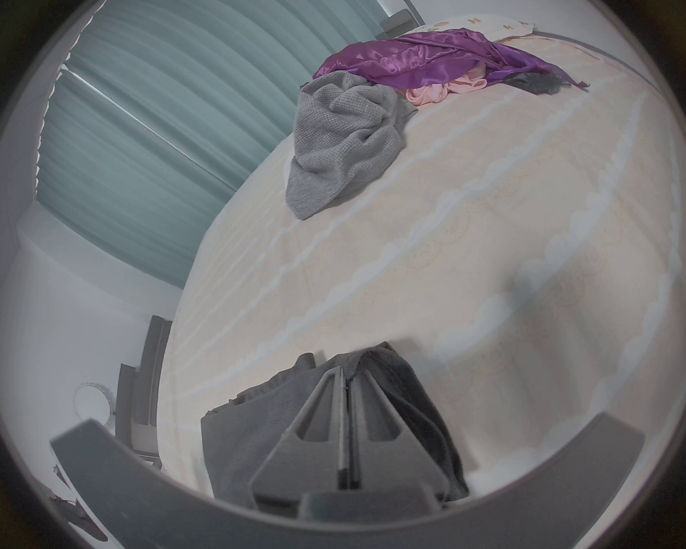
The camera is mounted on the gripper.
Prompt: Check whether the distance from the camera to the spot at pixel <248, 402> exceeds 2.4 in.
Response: Yes.

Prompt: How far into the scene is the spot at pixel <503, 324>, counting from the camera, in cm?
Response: It's 7.6 cm away.

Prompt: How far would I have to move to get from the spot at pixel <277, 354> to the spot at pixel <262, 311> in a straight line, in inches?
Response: My estimate is 2.6 in.

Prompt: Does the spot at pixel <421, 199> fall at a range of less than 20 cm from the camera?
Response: Yes.

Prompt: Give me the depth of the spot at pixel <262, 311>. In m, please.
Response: About 0.215 m.

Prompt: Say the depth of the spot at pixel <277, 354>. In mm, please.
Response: About 168 mm from the camera.

